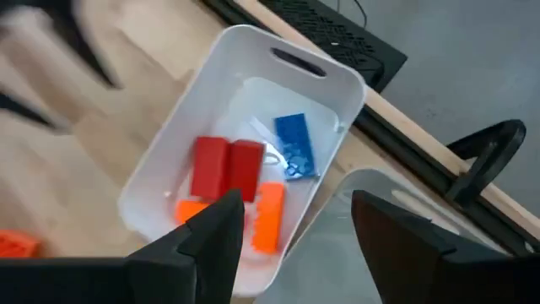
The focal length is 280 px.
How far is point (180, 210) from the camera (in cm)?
25.5
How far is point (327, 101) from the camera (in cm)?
28.8
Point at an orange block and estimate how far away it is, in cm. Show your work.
Location: (267, 226)
Opposite edges: (263, 252), (272, 182)
Apparent size = √((272 − 263)² + (252 − 182)²) = 71 px
Real size ≈ 6.4 cm
Depth = focal length × real size ÷ apparent size = 280 × 6.4 ÷ 71 = 25.2 cm
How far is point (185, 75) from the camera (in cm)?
33.0
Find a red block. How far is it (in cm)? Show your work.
Location: (246, 149)
Opposite edges: (229, 167), (259, 172)
Apparent size = √((259 − 229)² + (172 − 167)²) = 30 px
Real size ≈ 3.0 cm
Depth = focal length × real size ÷ apparent size = 280 × 3.0 ÷ 30 = 28.0 cm
